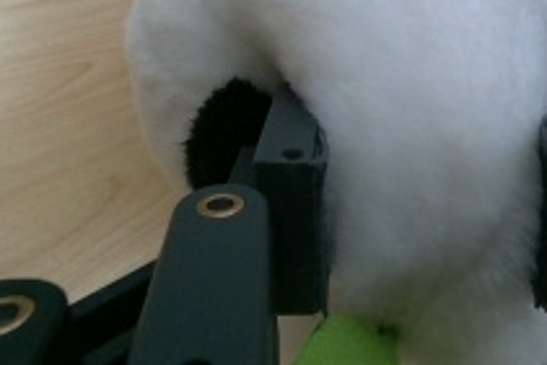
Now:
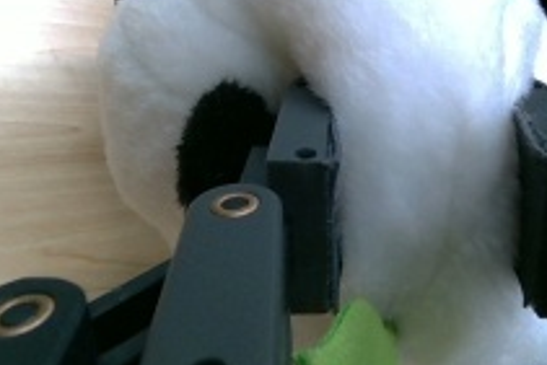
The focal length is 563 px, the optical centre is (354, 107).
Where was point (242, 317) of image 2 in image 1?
on the gripper
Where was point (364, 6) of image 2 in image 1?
moved
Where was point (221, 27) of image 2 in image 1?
moved
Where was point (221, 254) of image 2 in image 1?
on the gripper
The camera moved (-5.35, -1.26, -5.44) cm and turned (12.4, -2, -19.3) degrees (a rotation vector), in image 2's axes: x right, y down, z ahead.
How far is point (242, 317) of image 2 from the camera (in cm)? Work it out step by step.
In image 1: it moves with the camera, so can't triangulate
Depth by eye ≈ 5.4 cm
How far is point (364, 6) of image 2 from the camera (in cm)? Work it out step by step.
In image 1: it moved, so can't triangulate
Depth by eye ≈ 9.0 cm
